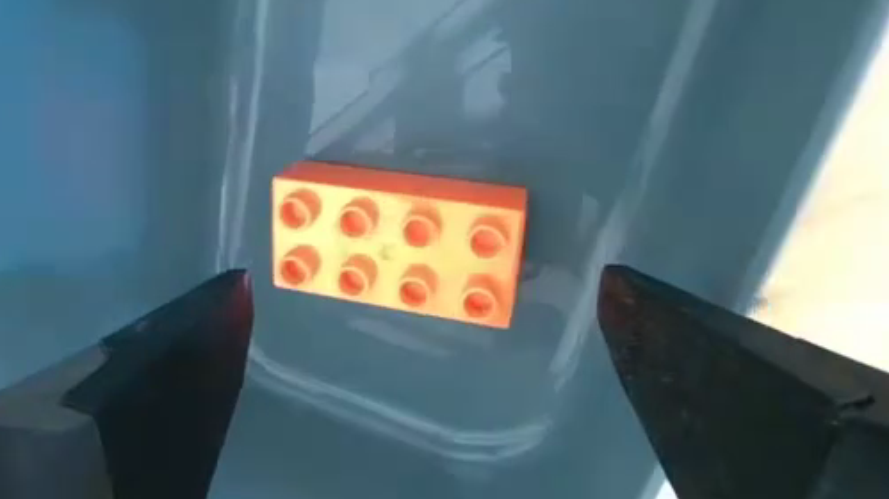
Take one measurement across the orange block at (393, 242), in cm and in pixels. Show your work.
Real size ≈ 6.1 cm
Edge pixels: (271, 227), (520, 259)
Size in pixels = √((520 - 271)² + (259 - 227)²) = 251 px
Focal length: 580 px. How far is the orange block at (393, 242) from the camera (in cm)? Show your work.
Depth = focal length × real size / size in pixels = 580 × 6.1 / 251 = 14.1 cm
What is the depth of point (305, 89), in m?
0.160
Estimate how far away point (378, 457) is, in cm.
17.7
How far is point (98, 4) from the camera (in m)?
0.117
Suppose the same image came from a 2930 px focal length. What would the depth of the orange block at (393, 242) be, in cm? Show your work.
Depth = focal length × real size / size in pixels = 2930 × 6.1 / 251 = 71.2 cm
